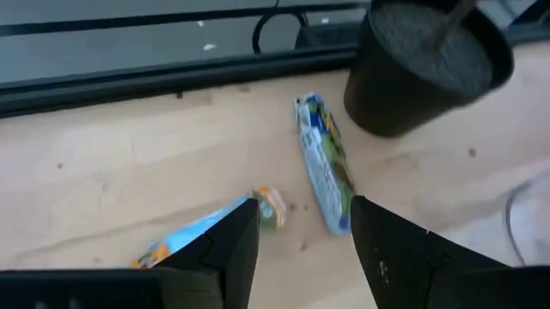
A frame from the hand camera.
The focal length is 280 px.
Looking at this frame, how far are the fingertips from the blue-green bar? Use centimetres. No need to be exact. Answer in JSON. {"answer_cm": 13}
